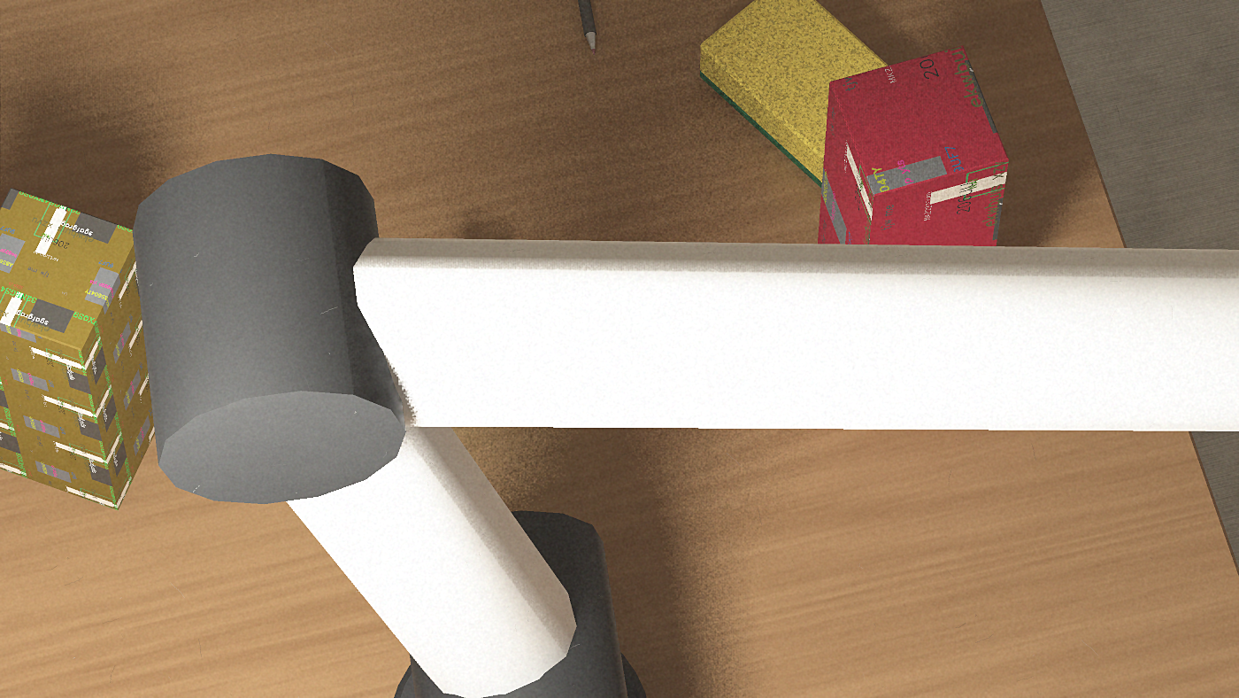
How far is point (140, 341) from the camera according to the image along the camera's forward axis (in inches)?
96.64

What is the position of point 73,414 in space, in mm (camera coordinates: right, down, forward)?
(-285, 34, 2431)

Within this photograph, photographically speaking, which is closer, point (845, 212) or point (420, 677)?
point (420, 677)

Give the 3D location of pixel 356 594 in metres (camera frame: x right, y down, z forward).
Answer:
(-0.141, 0.132, 2.501)

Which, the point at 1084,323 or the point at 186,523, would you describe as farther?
the point at 186,523

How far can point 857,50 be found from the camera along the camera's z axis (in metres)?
2.61

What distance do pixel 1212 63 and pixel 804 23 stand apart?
0.82 meters

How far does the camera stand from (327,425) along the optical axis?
77.08 inches

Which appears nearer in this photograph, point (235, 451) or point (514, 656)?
point (235, 451)

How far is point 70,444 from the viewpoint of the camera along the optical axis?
97.12 inches

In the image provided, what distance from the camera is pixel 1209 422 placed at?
6.757ft

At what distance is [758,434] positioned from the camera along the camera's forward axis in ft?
8.35

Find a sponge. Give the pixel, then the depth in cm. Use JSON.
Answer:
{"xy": [784, 72], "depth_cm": 260.8}

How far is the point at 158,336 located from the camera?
196.7cm

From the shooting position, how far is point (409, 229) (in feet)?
8.54

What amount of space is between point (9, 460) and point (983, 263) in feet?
2.28

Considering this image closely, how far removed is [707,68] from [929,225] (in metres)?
0.24

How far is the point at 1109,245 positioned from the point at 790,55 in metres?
0.21
